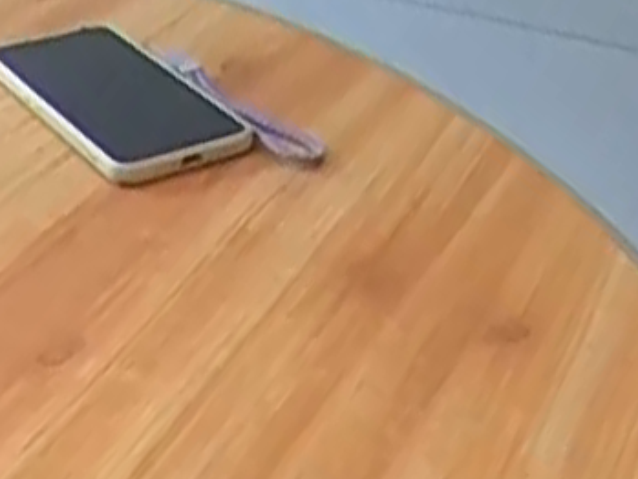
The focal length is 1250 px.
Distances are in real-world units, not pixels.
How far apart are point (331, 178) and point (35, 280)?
0.153 m

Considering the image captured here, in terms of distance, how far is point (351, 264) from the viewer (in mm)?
542

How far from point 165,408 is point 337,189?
0.178m

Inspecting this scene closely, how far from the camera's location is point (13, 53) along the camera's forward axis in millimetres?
684

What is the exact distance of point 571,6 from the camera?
1284 millimetres

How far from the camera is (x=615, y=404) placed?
1.534 feet

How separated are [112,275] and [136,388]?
80 millimetres

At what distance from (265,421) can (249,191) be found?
164 millimetres

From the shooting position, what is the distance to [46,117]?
0.642 m

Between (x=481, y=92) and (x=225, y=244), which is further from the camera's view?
(x=481, y=92)

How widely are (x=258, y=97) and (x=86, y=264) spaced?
0.180m

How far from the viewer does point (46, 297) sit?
521mm

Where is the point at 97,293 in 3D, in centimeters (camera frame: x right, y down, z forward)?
(-9.0, 2.2, 52.2)

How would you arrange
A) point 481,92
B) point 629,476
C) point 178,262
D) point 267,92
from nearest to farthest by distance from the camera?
point 629,476
point 178,262
point 267,92
point 481,92

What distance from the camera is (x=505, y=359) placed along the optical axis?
490 mm

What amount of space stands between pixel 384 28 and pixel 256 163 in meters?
0.923

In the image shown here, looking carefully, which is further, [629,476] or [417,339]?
[417,339]

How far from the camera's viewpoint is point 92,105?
0.644m

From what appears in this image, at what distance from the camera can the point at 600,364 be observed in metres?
0.492

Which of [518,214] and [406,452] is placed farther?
[518,214]

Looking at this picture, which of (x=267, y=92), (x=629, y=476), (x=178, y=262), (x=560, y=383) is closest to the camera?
(x=629, y=476)

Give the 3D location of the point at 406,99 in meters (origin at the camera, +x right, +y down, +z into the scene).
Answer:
(0.047, -0.075, 0.670)

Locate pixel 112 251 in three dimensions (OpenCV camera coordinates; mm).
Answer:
(-89, 5, 549)
